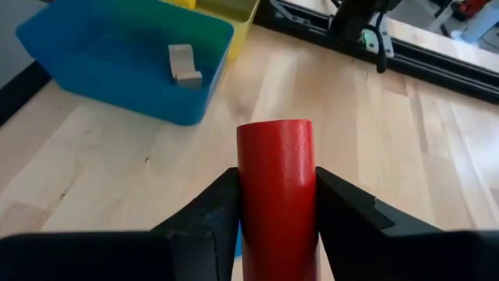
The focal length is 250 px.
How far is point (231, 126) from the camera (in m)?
0.31
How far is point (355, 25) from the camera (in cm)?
41.3
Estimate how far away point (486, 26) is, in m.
2.44
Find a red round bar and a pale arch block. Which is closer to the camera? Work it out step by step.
Red round bar: at (277, 187), depth ≈ 8.5 cm
Pale arch block: at (183, 66), depth ≈ 31.2 cm
Depths: 8.5 < 31.2
Answer: red round bar
